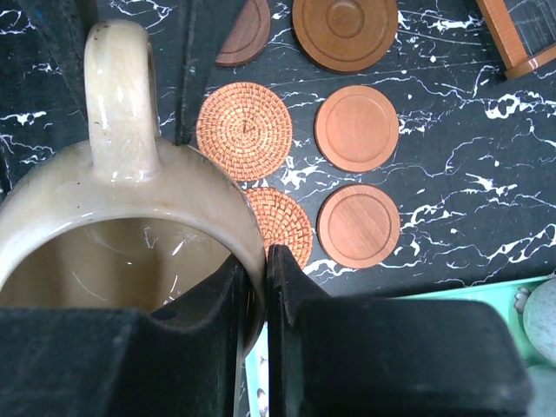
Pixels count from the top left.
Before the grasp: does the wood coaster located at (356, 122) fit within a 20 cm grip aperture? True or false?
True.
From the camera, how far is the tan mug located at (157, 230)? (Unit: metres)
Close to 0.174 m.
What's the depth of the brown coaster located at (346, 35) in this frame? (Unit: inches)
I'd estimate 13.6 in.
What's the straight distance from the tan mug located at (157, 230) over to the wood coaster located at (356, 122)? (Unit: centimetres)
Close to 25.1 cm.
